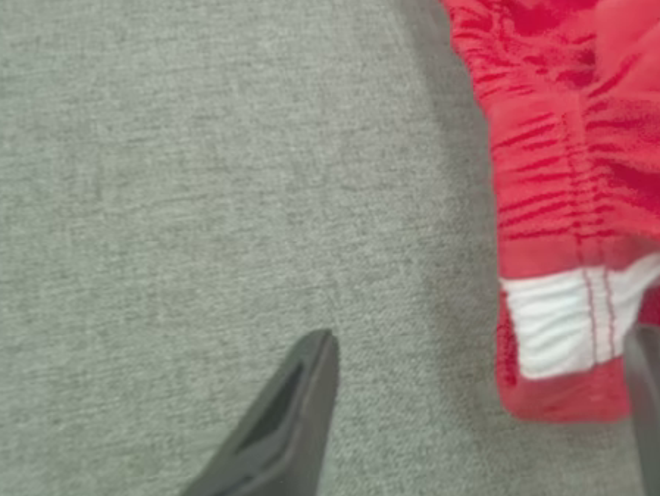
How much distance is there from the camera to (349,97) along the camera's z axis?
0.191 metres

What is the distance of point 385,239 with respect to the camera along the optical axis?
16.3 cm

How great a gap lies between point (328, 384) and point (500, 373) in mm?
48

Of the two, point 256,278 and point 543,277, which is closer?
point 543,277

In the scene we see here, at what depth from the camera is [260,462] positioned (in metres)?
0.082

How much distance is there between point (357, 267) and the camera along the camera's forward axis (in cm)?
15.8

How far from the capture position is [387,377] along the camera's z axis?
0.143 metres

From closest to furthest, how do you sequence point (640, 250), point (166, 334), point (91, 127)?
point (640, 250), point (166, 334), point (91, 127)

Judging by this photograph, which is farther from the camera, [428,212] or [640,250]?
[428,212]

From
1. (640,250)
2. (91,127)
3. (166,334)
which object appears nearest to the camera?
(640,250)

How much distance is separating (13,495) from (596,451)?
0.108 metres

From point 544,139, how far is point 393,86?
6.9 centimetres

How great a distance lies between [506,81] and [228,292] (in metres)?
0.076

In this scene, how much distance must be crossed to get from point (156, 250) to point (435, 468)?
0.076 meters

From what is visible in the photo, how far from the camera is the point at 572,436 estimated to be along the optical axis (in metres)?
0.134

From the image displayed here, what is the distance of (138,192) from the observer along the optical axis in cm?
17.3

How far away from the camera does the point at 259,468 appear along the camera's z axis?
0.268ft

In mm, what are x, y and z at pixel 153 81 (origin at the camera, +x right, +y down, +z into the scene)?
(-43, -41, 196)

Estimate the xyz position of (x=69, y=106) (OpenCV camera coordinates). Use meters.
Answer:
(-0.061, -0.033, 0.191)

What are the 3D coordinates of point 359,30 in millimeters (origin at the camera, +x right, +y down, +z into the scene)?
(9, -61, 209)

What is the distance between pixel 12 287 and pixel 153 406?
0.135 feet

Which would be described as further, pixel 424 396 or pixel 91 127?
pixel 91 127

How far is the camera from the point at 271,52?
0.203 metres
